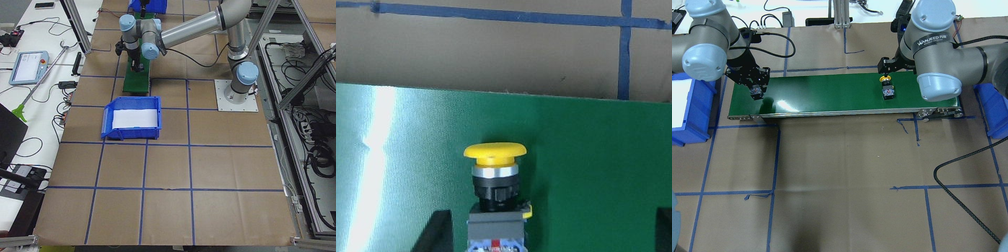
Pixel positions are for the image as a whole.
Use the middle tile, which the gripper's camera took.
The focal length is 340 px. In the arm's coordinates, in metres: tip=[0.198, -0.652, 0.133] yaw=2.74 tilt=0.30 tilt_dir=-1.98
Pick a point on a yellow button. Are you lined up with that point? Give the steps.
Yellow button: pixel (496, 152)
Going straight down, the gripper lands at: (545, 200)
Error right in the picture ≈ -0.030 m
Error up in the picture ≈ 0.033 m
Picture right, in the arm's axes = (cos(yaw), sin(yaw)) = (cos(2.74), sin(2.74)) = (-0.920, 0.391)
Picture up, in the arm's axes = (-sin(yaw), cos(yaw)) = (-0.391, -0.920)
Move = error right × picture right + error up × picture up = -0.030 × (-0.920, 0.391) + 0.033 × (-0.391, -0.920) = (0.015, -0.042) m
New position = tip + move = (0.198, -0.652) + (0.015, -0.042) = (0.213, -0.694) m
Distance to move = √(0.015² + (-0.042)²) = 0.045 m
Lined up (within 0.02 m)? 0.045 ≥ 0.02, so no
